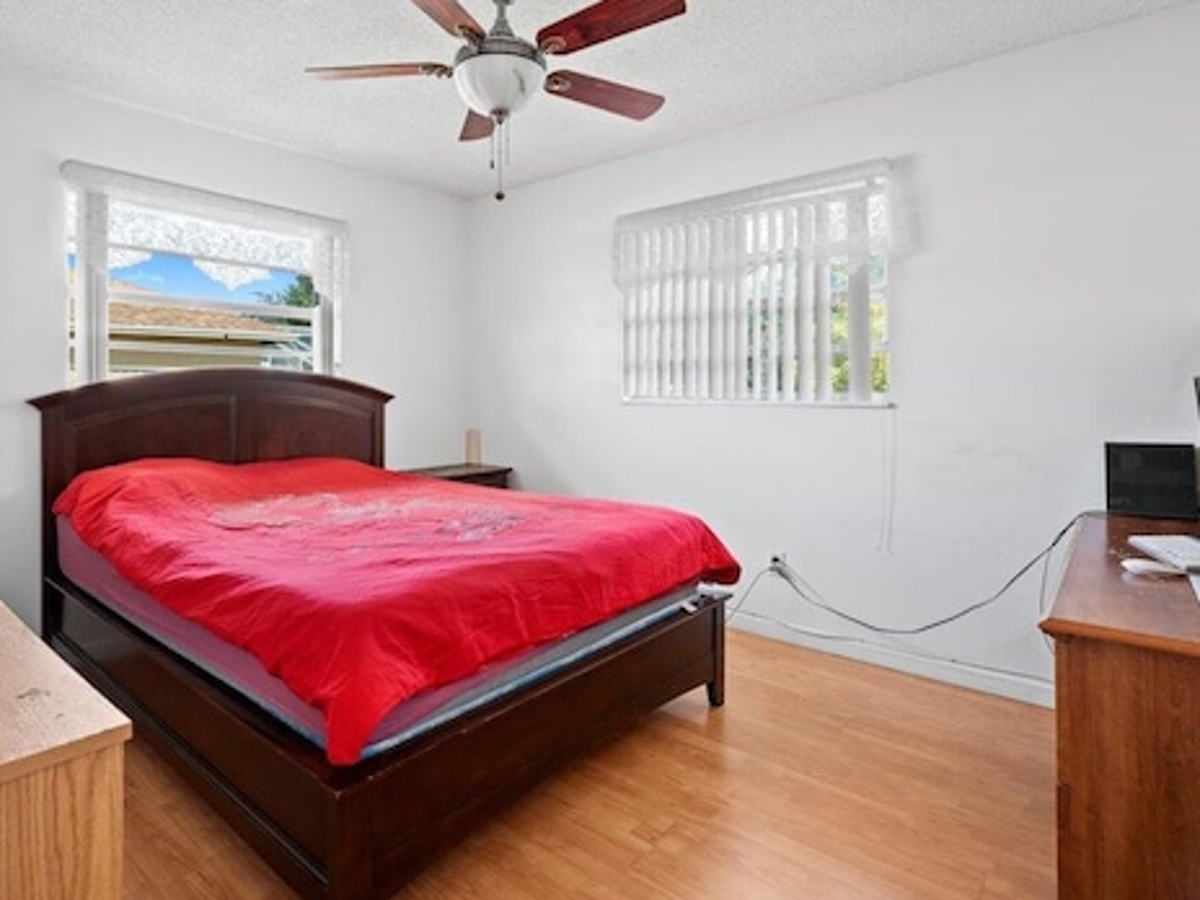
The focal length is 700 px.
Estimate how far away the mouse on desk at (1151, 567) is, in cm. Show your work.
Edges: (1121, 568), (1182, 571)
True span ≈ 14.9 cm
Span in the image = √((1182 - 1121)² + (571 - 568)²) = 61 px
Depth = focal length · true span / span in the image = 700 · 14.9 / 61 = 171.0 cm
